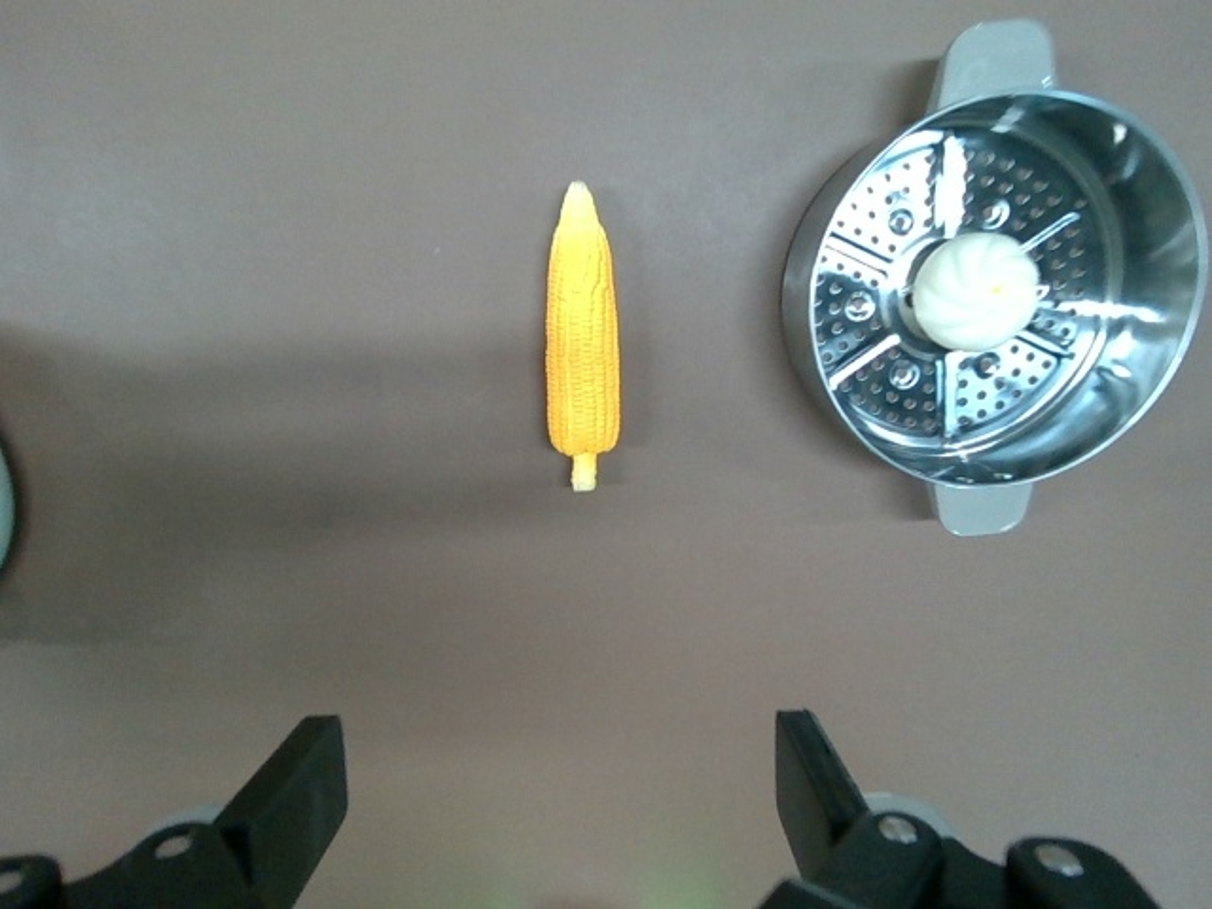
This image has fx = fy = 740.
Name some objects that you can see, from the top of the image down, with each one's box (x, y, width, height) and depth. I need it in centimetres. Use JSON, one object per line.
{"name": "metal steamer pot", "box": [782, 19, 426, 517], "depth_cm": 48.3}
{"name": "yellow corn cob", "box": [545, 182, 76, 310], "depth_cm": 49.1}
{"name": "white ball", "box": [913, 233, 127, 119], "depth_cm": 47.4}
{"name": "light blue object", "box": [0, 449, 17, 117], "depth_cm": 53.2}

